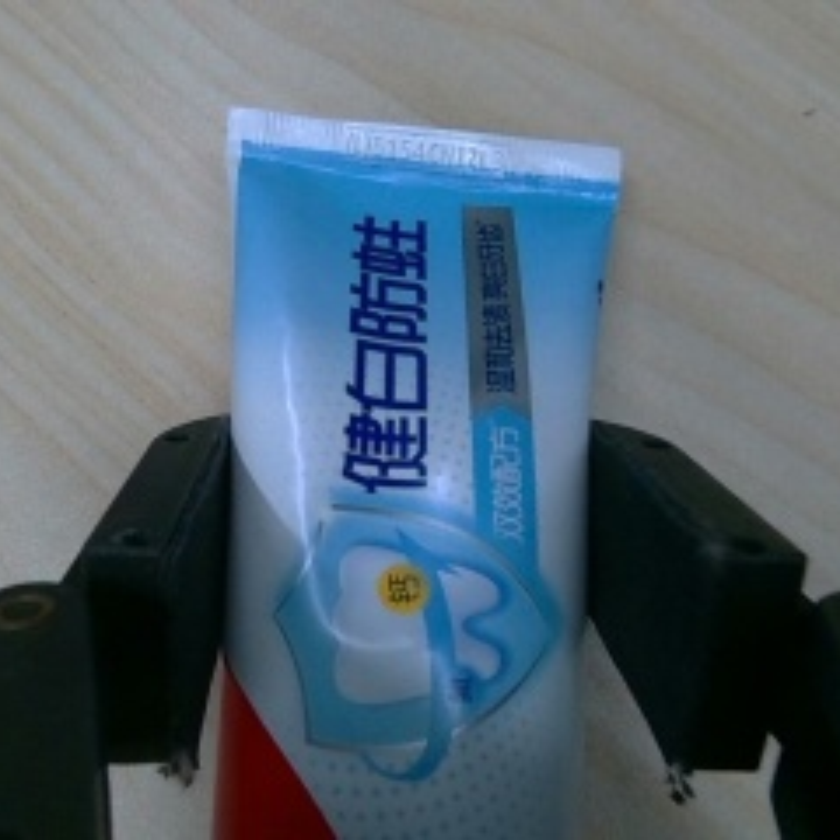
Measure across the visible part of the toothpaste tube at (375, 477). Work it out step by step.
Real size ≈ 3.9 cm
Opposite edges: (237, 475), (584, 481)
Size in the image = √((584 − 237)² + (481 − 475)²) = 347 px
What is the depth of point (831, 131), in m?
0.125
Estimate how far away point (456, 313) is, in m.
0.104
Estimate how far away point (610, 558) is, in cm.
8.3
